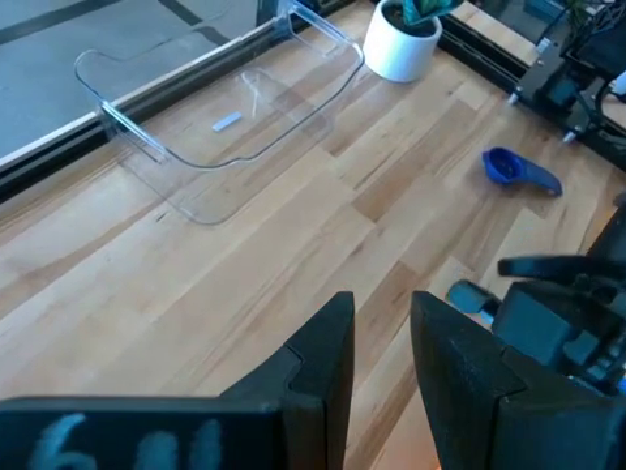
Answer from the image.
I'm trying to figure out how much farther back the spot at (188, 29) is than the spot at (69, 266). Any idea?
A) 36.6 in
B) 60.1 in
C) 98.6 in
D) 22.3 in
B) 60.1 in
